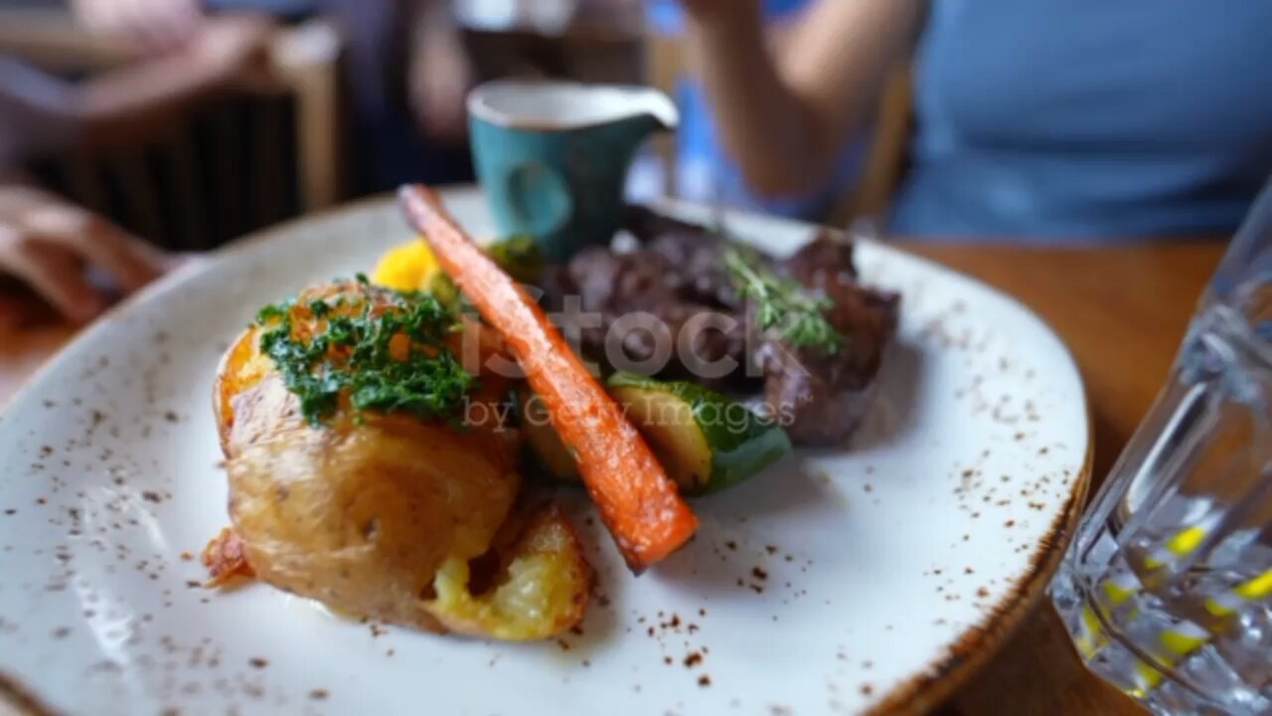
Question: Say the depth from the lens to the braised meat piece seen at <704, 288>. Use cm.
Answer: 36.2 centimeters

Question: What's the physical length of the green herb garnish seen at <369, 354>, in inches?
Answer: 2.1 inches

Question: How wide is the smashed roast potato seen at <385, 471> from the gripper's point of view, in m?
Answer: 0.075 meters

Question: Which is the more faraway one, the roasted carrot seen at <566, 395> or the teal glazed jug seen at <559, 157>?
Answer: the teal glazed jug

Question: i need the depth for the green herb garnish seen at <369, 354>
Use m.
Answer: 0.274 meters

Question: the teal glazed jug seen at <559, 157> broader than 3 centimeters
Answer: yes

